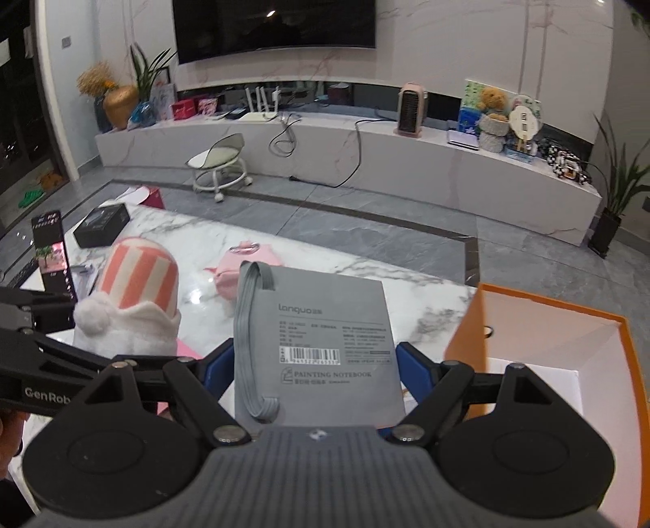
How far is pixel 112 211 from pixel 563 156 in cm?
174.4

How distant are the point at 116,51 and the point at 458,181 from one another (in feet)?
8.60

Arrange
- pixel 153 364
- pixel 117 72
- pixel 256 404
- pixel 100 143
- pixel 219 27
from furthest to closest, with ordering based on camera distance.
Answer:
pixel 100 143, pixel 117 72, pixel 219 27, pixel 153 364, pixel 256 404

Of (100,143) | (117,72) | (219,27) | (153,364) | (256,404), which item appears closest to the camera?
(256,404)

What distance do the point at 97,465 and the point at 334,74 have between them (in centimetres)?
169.2

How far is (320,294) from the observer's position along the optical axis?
5.29 inches

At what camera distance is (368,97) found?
4.705ft

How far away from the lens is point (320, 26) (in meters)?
1.09

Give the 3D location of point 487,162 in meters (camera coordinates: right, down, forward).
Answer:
(0.725, -0.481, 1.117)

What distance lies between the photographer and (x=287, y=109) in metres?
1.52

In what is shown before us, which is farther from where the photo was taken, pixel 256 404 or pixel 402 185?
pixel 402 185

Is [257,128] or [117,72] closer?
[257,128]

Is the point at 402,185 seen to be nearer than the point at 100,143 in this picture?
Yes

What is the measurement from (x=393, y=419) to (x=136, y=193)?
104.7 centimetres

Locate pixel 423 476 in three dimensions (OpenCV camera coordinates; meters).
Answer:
(0.018, 0.036, 0.043)

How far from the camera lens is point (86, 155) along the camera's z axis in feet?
6.63

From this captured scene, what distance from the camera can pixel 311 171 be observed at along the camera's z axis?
1.49m

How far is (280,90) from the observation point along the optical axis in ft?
4.78

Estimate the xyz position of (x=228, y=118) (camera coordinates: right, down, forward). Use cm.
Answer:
(-51.9, -87.8, 151.9)

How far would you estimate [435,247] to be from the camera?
1.13 metres

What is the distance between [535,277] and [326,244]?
856 millimetres

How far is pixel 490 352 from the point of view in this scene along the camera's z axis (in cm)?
31.9

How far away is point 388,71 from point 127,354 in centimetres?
157.5
